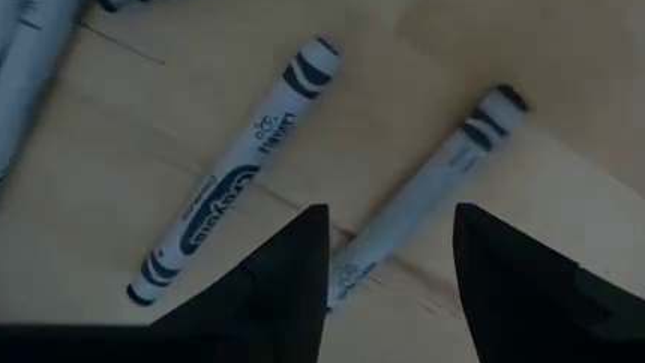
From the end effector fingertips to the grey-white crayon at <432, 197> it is 10 millimeters.
